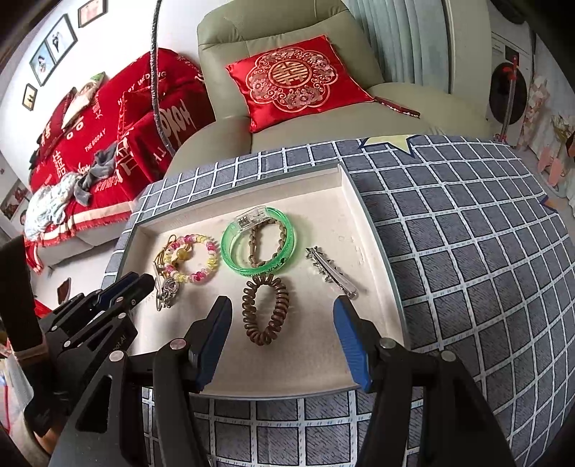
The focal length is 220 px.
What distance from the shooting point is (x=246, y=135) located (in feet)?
2.073

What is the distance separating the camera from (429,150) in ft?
0.829

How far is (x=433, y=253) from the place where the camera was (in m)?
0.175

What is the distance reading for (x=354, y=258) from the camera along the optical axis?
0.636ft

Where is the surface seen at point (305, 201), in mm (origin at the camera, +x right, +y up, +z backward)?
(27, 49, -247)

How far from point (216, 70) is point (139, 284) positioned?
0.945m

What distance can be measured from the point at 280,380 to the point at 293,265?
0.339ft

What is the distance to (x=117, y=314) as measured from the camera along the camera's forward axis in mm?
129

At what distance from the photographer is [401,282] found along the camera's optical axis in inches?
6.71

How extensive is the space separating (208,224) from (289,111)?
20.30 inches

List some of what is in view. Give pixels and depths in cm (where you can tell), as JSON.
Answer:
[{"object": "brown coil hair tie", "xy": [251, 312]}, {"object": "silver hair clip", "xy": [331, 272], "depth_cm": 18.9}, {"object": "green bangle", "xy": [226, 250]}, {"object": "shallow cream tray", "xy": [363, 223], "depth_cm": 19.0}, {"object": "checked cloth", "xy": [467, 251], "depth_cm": 16.3}]

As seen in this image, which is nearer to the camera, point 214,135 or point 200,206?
point 200,206

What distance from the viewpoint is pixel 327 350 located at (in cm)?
15.6

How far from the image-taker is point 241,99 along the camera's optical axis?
2.441 feet

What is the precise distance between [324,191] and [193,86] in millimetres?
1204

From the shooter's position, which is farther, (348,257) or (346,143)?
(346,143)

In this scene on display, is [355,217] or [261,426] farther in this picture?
[355,217]

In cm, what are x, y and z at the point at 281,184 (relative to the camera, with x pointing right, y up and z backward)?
(0.0, 6.8, -24.3)
